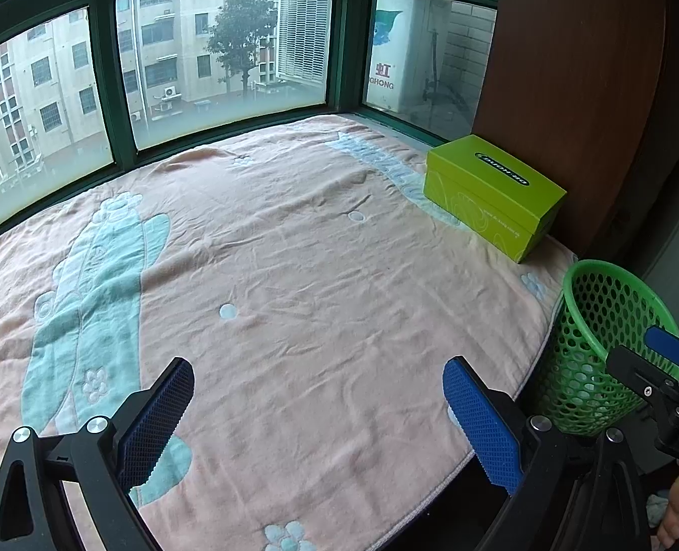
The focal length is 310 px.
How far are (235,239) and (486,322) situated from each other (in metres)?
0.327

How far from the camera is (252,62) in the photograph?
1.968 ft

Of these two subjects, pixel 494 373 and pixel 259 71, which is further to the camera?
pixel 259 71

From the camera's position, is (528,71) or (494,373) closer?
(494,373)

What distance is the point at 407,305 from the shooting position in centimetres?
33.6

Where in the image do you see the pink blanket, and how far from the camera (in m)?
[292,273], 0.355 m

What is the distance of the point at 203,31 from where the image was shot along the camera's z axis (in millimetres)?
464

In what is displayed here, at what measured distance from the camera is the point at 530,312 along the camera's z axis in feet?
1.106

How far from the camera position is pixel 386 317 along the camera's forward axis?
1.056ft

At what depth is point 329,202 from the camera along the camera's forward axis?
467 mm

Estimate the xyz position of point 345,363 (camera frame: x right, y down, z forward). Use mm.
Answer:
(7, 82, 281)

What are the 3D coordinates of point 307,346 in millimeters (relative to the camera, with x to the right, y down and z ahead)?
(-30, 68, 290)

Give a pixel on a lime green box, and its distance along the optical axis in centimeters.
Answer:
(493,198), 38.9 centimeters

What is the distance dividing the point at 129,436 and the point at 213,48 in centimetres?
74.5

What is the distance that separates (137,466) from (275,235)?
362 millimetres

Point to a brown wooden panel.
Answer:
(569, 58)

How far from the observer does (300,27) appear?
0.607 metres

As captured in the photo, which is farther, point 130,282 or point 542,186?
point 542,186

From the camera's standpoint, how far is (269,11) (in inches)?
20.66

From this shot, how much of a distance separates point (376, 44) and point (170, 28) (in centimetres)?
73.0
